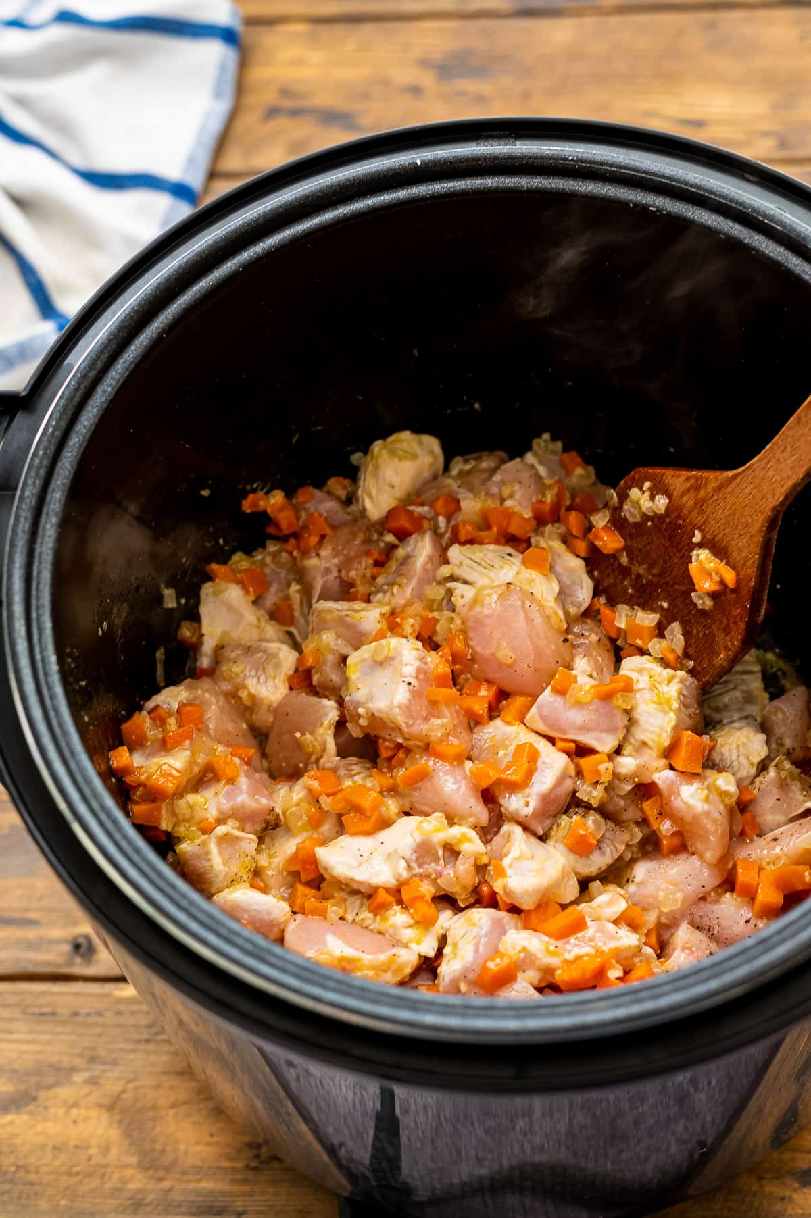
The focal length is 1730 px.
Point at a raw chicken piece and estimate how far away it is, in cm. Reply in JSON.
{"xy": [405, 856], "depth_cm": 45.2}
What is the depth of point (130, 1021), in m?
0.505
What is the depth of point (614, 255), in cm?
47.5
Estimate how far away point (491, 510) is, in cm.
51.8
